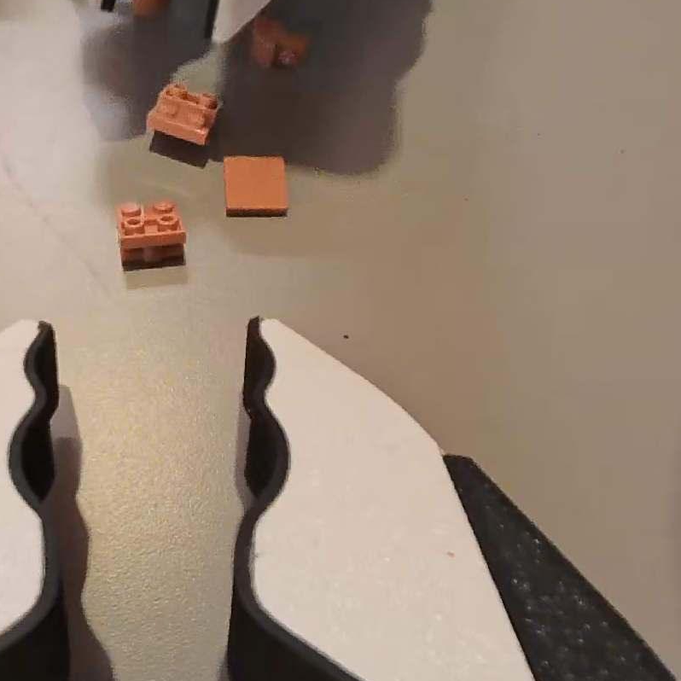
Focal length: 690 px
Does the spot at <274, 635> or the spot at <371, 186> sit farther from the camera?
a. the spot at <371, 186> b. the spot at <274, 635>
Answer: a
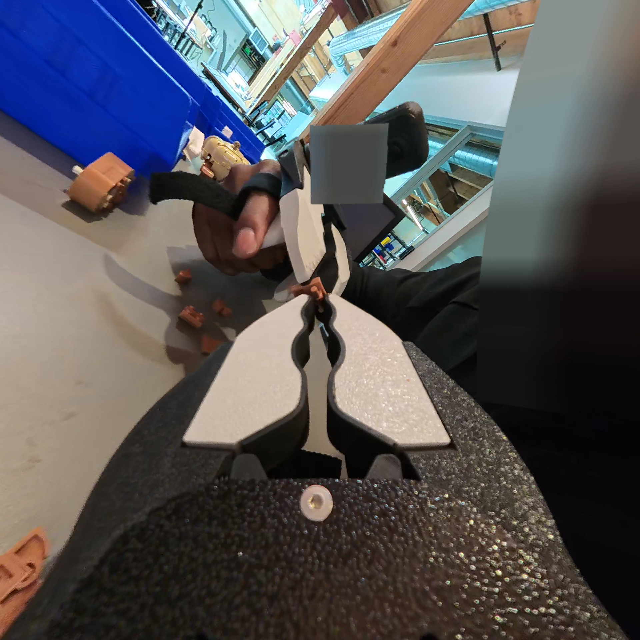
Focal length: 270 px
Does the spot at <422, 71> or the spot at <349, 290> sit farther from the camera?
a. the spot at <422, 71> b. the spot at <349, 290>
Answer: a
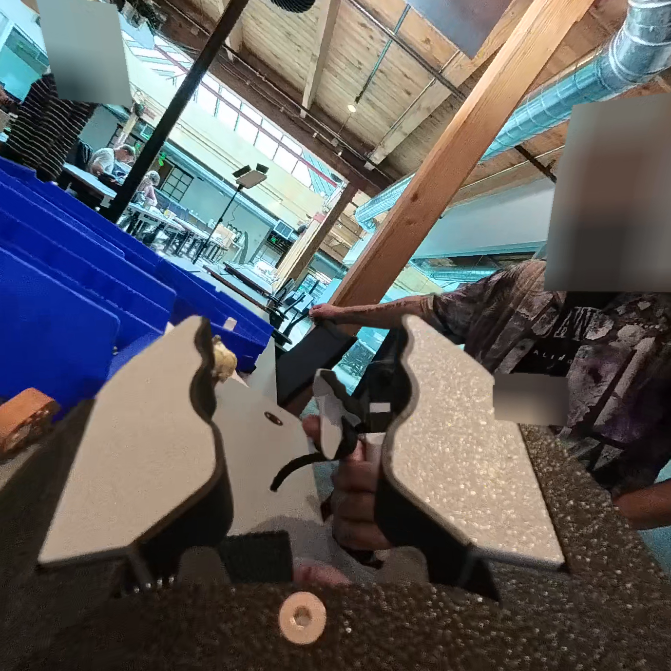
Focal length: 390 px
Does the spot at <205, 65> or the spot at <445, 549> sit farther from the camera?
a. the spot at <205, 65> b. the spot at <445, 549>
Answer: a
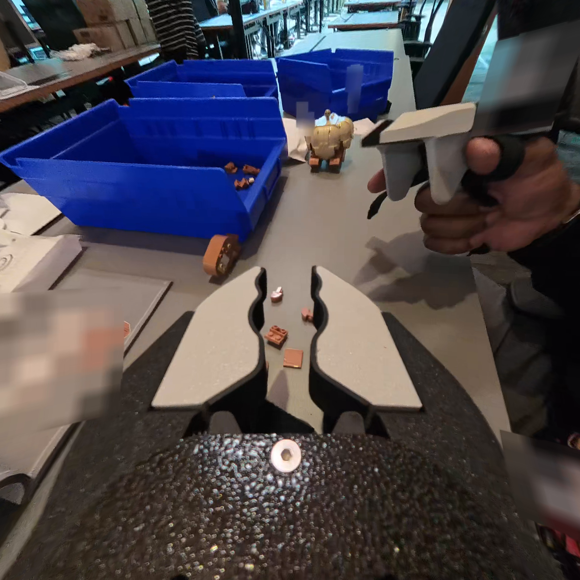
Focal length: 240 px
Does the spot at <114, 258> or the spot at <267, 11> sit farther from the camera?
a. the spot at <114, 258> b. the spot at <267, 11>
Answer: b
